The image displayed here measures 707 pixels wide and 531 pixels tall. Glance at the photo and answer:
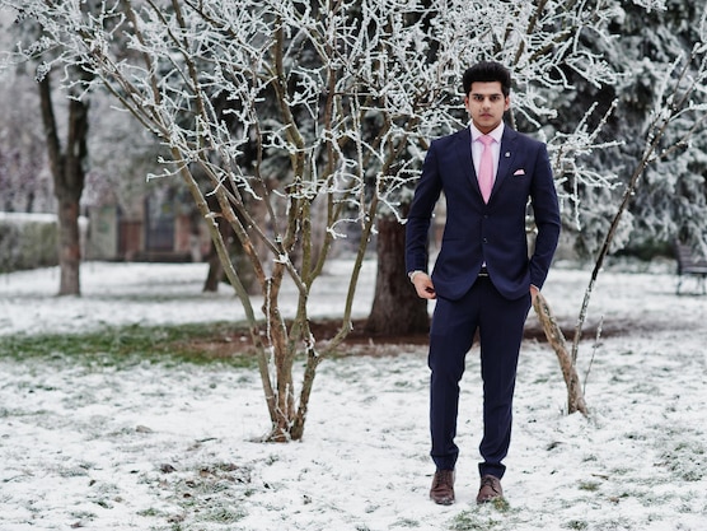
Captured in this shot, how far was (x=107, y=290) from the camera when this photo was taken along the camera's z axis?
2087 cm

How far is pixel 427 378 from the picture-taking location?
7952 mm

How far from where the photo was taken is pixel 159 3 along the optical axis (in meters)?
10.7

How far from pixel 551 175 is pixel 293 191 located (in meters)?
1.75

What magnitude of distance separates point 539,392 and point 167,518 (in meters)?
3.48

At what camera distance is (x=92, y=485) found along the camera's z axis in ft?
15.7

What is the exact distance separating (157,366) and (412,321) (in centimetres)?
328

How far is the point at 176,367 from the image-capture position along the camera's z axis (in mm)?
8924

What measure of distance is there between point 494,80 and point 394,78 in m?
1.35

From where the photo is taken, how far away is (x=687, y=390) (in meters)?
6.76

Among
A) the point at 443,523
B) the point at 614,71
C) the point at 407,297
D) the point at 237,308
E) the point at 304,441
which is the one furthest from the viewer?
the point at 237,308

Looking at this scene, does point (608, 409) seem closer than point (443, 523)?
No

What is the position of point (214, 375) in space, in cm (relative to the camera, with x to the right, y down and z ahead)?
(-116, 91, 850)

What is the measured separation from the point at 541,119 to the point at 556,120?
274 millimetres

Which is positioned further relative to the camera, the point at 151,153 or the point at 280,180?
the point at 151,153

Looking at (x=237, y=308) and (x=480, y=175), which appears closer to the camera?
(x=480, y=175)

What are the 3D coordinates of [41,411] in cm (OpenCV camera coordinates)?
(-208, 98, 680)

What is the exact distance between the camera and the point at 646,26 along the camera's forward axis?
1005 centimetres

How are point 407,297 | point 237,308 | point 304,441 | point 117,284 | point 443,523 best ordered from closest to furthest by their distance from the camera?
1. point 443,523
2. point 304,441
3. point 407,297
4. point 237,308
5. point 117,284

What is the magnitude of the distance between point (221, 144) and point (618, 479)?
8.02 feet

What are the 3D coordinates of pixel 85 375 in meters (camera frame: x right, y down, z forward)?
(-2.23, 0.91, 8.51)

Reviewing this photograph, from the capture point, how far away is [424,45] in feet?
17.6

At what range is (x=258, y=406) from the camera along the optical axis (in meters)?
6.93
